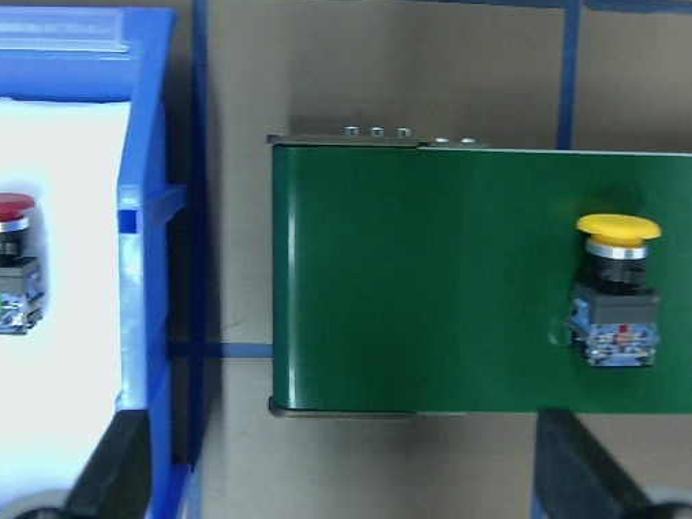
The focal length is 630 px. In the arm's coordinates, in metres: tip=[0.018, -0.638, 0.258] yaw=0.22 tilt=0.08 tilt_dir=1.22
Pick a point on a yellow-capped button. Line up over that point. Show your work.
Yellow-capped button: pixel (606, 228)
Where the gripper would land: (311, 280)
Offset right in the image ≈ 0.159 m
Offset up in the image ≈ 0.026 m
Image right, in the arm's axes = (cos(yaw), sin(yaw)) = (cos(0.22), sin(0.22)) = (0.976, 0.218)
Image up, in the arm's axes = (-sin(yaw), cos(yaw)) = (-0.218, 0.976)
Move = offset right * image right + offset up * image up = 0.159 * (0.976, 0.218) + 0.026 * (-0.218, 0.976) = (0.150, 0.060) m
Goal = tip + move = (0.018, -0.638) + (0.150, 0.060) = (0.168, -0.578) m
Distance to move = sqrt(0.150^2 + 0.060^2) = 0.162 m
Lined up to begin with (within 0.02 m)? 0.162 >= 0.02, so no
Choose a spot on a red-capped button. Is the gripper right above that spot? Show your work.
Red-capped button: pixel (3, 208)
Where the gripper would land: (311, 280)
Offset right in the image ≈ -0.169 m
Offset up in the image ≈ 0.044 m
Image right, in the arm's axes = (cos(yaw), sin(yaw)) = (cos(0.22), sin(0.22)) = (0.976, 0.218)
Image up, in the arm's axes = (-sin(yaw), cos(yaw)) = (-0.218, 0.976)
Move = offset right * image right + offset up * image up = -0.169 * (0.976, 0.218) + 0.044 * (-0.218, 0.976) = (-0.175, 0.006) m
Goal = tip + move = (0.018, -0.638) + (-0.175, 0.006) = (-0.157, -0.632) m
Distance to move = sqrt((-0.175)^2 + 0.006^2) = 0.175 m
Lined up (within 0.02 m)? 0.175 >= 0.02, so no
